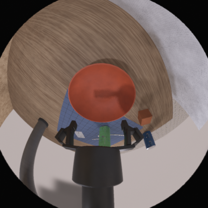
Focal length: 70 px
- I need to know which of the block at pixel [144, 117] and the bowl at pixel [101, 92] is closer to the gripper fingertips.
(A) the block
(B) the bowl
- B
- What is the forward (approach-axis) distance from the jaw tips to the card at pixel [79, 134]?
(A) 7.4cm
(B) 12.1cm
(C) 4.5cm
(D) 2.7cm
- B
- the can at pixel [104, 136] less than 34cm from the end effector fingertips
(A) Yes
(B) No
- A
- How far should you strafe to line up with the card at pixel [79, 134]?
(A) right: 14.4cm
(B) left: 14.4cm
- B
